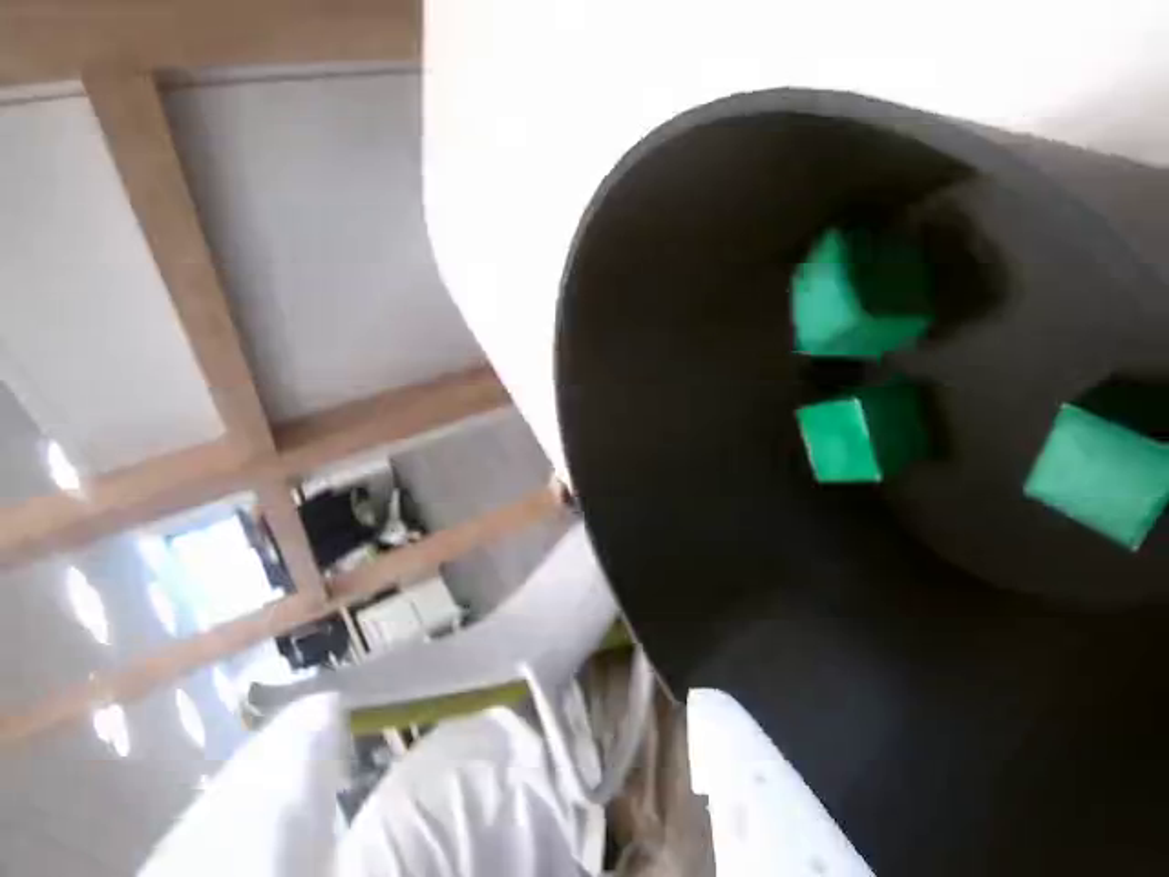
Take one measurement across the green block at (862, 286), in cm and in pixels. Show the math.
Actual span ≈ 3.1 cm
Edge pixels: (862, 231), (862, 357)
Span in the image = 357 - 231 = 126 px
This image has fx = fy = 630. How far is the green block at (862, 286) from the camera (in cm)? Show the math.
Distance = focal length × actual span / span in the image = 630 × 3.1 / 126 = 15.5 cm
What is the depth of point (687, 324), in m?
0.159
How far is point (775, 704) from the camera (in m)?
0.161
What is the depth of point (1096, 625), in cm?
13.7
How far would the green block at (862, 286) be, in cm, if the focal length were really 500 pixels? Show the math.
Distance = focal length × actual span / span in the image = 500 × 3.1 / 126 = 12.3 cm
